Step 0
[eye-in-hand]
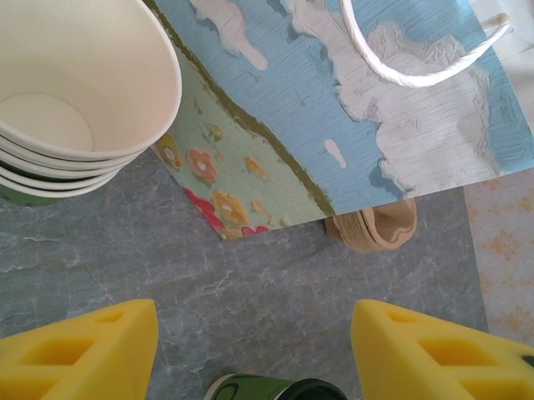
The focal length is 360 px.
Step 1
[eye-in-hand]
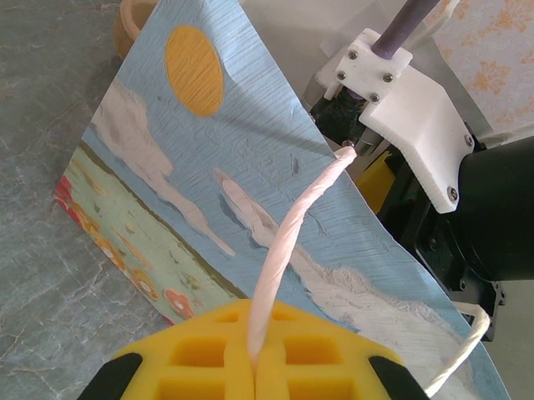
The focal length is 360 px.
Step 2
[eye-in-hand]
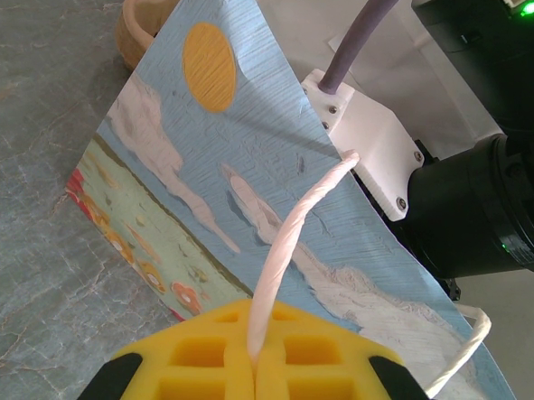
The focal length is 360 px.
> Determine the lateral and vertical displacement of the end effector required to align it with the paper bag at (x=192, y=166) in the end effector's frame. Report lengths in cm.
left by 2.9 cm, up by 0.8 cm
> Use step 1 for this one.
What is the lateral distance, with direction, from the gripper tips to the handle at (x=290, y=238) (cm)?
right by 0.8 cm
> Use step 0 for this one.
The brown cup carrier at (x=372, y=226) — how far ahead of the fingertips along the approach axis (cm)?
25.1 cm
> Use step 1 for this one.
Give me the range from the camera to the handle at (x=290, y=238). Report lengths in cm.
7.7 cm
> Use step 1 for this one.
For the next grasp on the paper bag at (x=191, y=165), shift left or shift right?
left
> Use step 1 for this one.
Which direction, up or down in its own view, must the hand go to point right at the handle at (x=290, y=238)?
up
